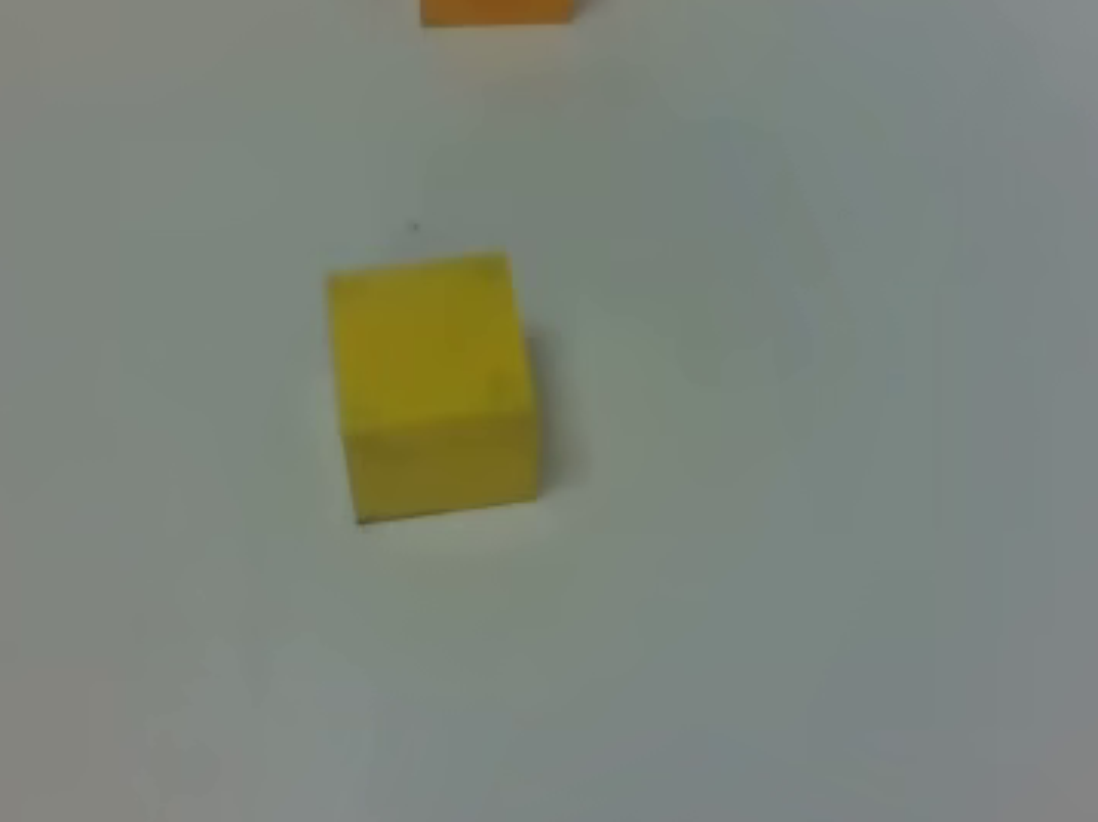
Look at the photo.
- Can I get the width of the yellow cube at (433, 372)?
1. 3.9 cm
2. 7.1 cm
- 1.
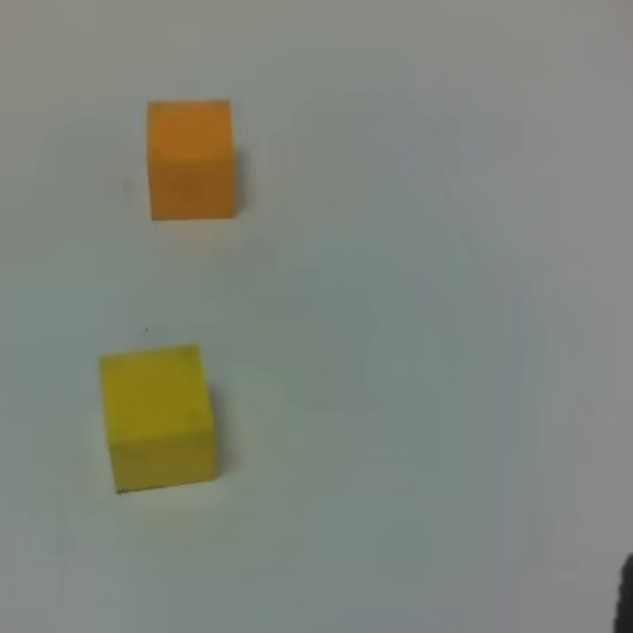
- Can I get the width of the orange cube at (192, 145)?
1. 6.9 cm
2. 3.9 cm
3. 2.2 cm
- 2.
